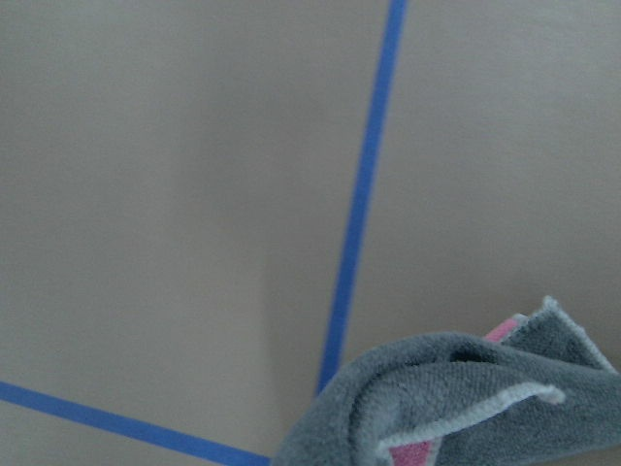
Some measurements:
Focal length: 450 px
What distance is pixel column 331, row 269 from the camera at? 25.6cm
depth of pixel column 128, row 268 27.7cm
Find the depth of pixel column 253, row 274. 26.3cm
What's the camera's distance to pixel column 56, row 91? 30.7cm
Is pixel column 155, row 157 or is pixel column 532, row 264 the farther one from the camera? pixel column 155, row 157
